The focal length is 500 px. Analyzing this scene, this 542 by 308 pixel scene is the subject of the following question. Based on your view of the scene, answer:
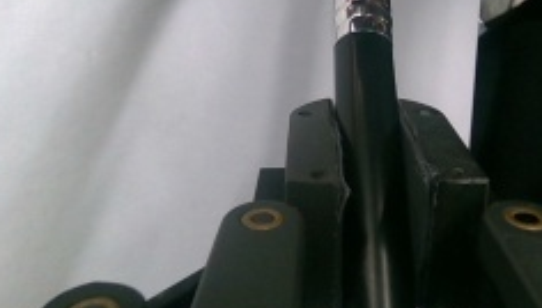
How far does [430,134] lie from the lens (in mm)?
81

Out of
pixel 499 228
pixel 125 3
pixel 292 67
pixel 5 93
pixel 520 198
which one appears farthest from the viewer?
pixel 520 198

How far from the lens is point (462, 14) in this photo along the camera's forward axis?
0.233 m

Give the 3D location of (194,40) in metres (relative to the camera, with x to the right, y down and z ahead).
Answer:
(-0.023, -0.035, 0.153)

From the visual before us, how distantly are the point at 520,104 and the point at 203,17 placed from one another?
0.164m

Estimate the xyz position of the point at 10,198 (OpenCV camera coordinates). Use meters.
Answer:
(-0.059, 0.010, 0.118)

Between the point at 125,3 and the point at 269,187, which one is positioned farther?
the point at 125,3

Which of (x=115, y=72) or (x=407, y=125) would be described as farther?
(x=115, y=72)

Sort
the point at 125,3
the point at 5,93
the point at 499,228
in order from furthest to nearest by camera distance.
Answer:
the point at 125,3, the point at 5,93, the point at 499,228

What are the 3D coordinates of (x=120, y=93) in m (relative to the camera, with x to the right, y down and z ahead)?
(-0.040, -0.017, 0.137)

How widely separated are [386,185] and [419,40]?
14.3 cm

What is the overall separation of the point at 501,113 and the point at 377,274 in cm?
18.4

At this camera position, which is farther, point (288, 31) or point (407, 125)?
point (288, 31)

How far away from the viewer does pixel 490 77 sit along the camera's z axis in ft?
0.825

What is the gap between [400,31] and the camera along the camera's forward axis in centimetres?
20.5

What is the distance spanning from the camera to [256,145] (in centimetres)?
15.5

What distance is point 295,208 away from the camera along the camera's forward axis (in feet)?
0.242

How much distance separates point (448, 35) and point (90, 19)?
157 mm

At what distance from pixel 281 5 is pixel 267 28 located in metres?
0.012

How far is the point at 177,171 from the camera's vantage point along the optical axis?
14.0cm

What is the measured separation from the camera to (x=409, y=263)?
0.083m

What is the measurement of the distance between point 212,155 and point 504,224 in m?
0.094

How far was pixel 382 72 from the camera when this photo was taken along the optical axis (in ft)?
0.278
